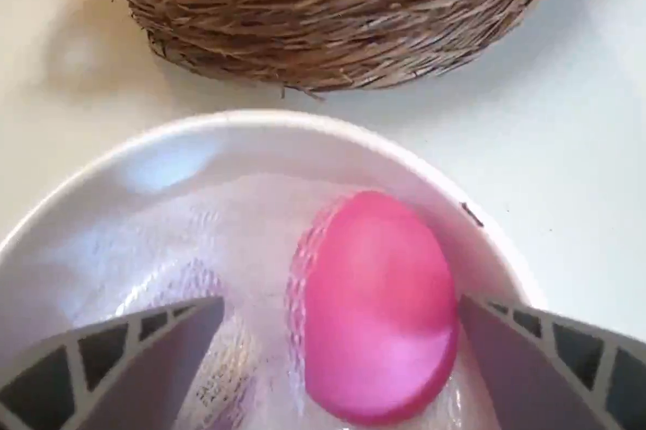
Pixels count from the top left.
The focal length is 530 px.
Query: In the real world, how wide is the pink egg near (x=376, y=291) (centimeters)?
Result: Approx. 3.3 cm
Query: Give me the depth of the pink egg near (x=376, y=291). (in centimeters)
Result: Approx. 11.1 cm
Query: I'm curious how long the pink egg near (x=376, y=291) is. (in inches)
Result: Approx. 2.0 in
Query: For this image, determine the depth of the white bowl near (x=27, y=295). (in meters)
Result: Approx. 0.126 m
